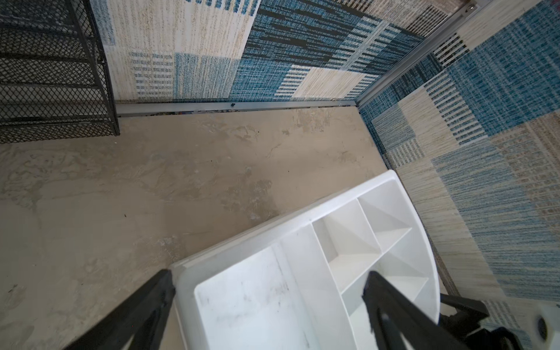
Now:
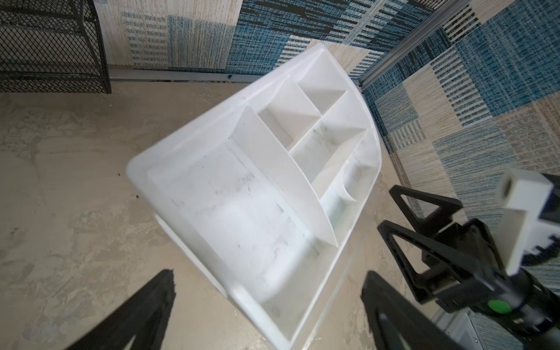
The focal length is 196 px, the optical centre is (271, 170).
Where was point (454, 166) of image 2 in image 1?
[454, 183]
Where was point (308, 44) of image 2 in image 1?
[308, 71]
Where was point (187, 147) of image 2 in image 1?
moved
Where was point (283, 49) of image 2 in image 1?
[285, 77]
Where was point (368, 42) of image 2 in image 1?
[364, 67]
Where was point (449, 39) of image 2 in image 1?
[440, 64]
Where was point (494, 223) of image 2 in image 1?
[499, 239]
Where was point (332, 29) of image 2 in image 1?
[331, 57]
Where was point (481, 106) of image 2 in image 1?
[476, 126]
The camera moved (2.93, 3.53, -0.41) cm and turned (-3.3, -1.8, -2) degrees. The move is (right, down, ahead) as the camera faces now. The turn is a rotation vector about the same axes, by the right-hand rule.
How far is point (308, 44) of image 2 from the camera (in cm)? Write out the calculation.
Match in image 1: (308, 71)
Lens distortion: small, but non-square pixels can throw off triangulation
Estimated depth: about 51.5 cm
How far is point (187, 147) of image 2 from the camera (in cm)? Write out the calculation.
Match in image 1: it moved, so can't triangulate
Estimated depth: about 13.9 cm
